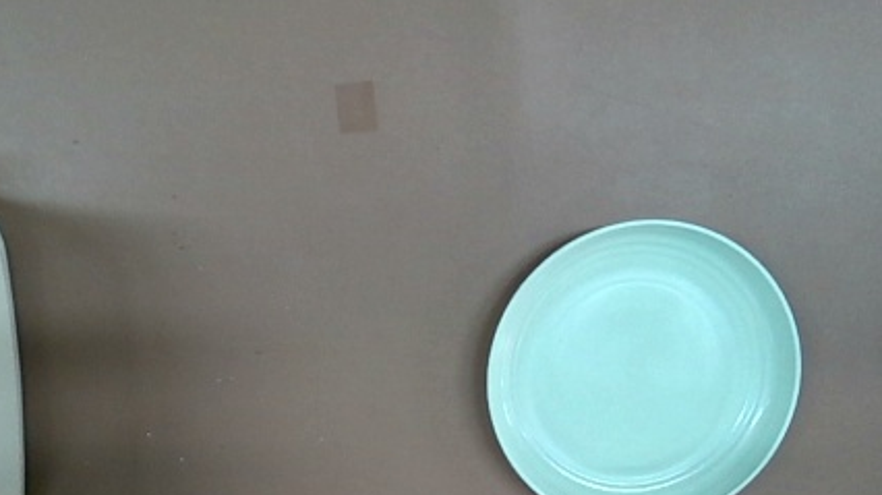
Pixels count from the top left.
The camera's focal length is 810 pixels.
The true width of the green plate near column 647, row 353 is 198mm.
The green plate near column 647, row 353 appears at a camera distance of 517mm.
